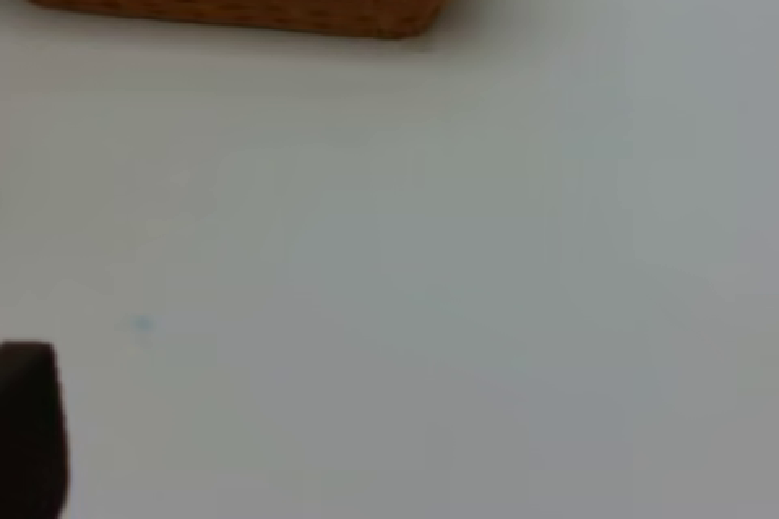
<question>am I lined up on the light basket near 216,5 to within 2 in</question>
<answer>no</answer>
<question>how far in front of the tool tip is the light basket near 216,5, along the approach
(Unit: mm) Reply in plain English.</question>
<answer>Measured along the approach axis, the fingertips are short of the light basket near 216,5 by 424 mm.</answer>
